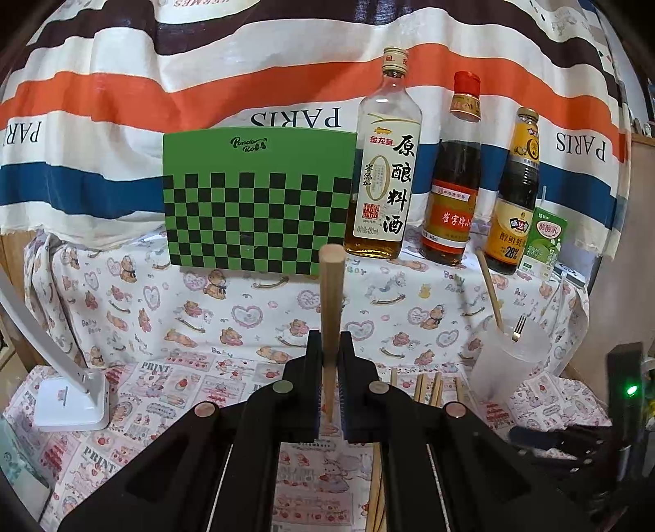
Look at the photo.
Input: Let me know the depth of the point at column 236, row 72.
Output: Roughly 19.6 cm from the viewpoint.
Input: Depth estimate for the point at column 143, row 441, please.
Output: That's 16.0 cm.
Input: Find the depth of the point at column 161, row 349.
Output: Looks like 28.3 cm.
Input: how far away is the point at column 334, row 65 from the camera in this shot
Output: About 24.3 cm from the camera.
Input: The point at column 166, row 451 is it farther from camera than the point at column 336, row 127? Reply YES or NO.
Output: NO.
